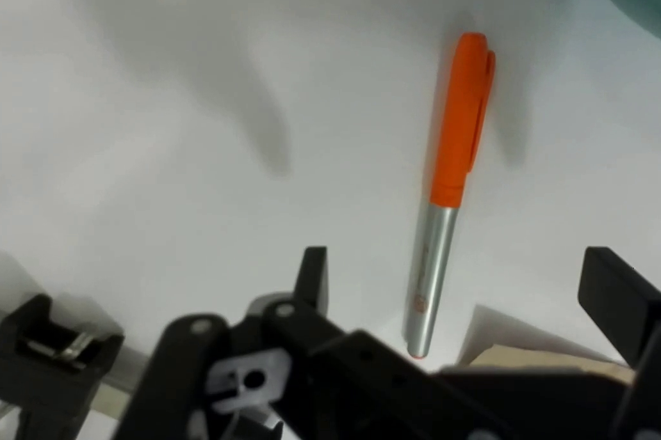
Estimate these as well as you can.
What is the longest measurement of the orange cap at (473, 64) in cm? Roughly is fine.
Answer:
7 cm
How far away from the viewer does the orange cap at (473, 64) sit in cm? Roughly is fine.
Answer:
17 cm
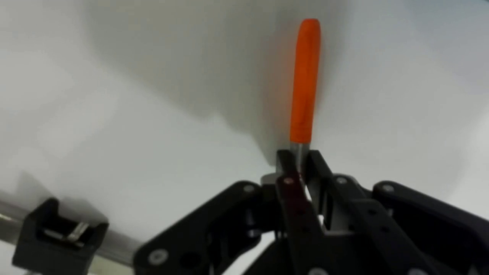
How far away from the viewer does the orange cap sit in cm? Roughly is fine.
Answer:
14 cm
